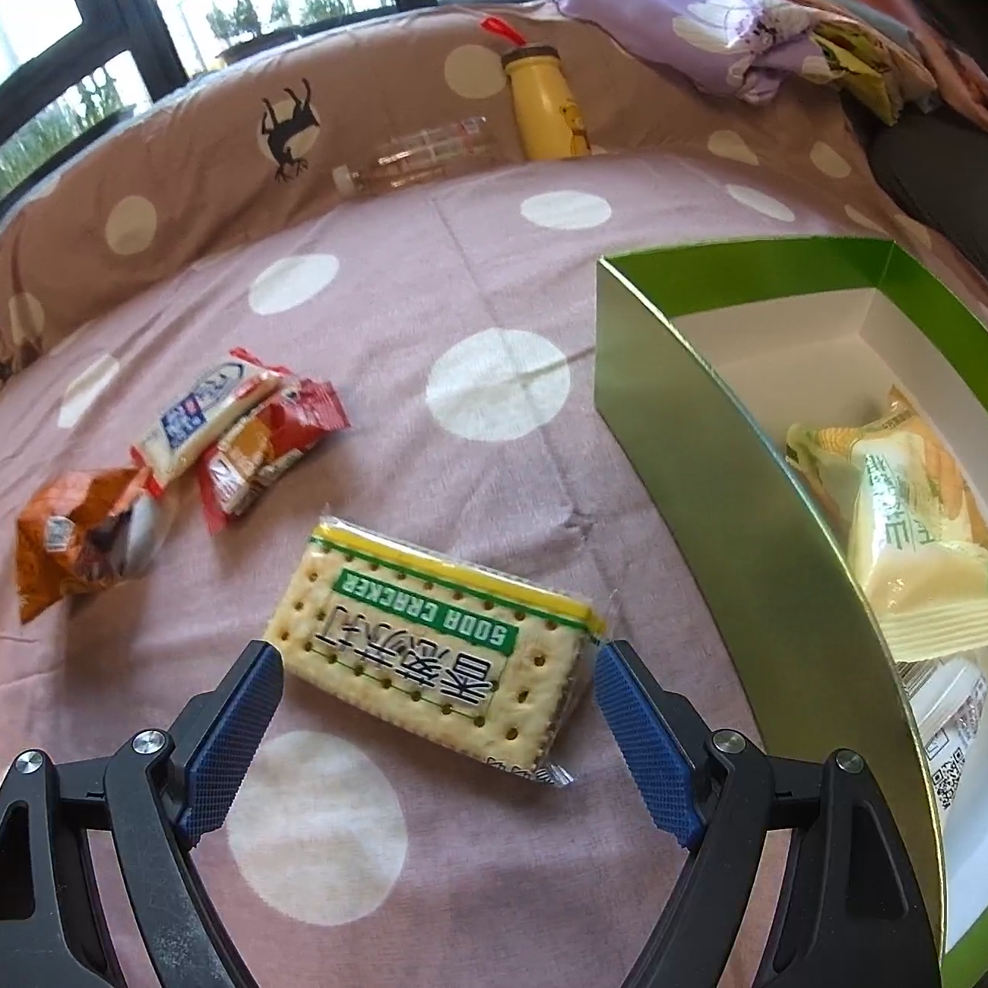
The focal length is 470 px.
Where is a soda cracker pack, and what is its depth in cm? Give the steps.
Location: (434, 643)
Opposite edges: (399, 725), (464, 562)
Span in pixels = √((464 − 399)² + (725 − 562)²) = 175 px
True span ≈ 5.4 cm
Depth = focal length × true span ÷ span in pixels = 470 × 5.4 ÷ 175 = 14.5 cm
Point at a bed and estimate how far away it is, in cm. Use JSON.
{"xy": [483, 251], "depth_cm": 26.2}
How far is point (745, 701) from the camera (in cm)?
12.0
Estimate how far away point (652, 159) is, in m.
0.322
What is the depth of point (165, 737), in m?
0.070
